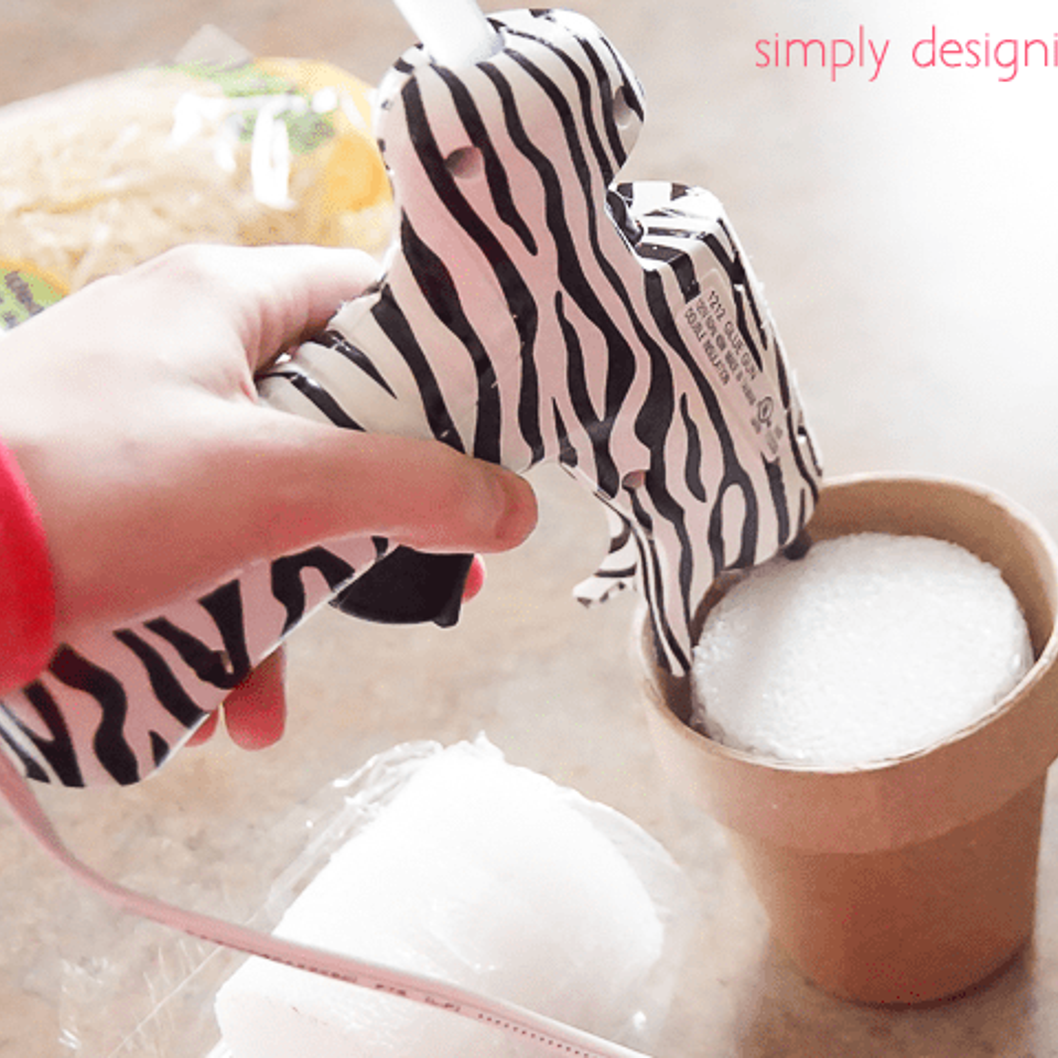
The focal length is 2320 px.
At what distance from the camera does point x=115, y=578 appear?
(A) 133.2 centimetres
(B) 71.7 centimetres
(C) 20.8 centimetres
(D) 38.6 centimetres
(D)
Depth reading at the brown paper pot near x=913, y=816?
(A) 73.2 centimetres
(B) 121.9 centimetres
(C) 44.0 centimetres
(C)
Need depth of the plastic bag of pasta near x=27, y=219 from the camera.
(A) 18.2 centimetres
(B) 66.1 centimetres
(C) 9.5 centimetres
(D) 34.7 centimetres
(B)
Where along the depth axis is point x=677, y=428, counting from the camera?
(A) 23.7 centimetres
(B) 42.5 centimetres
(B)
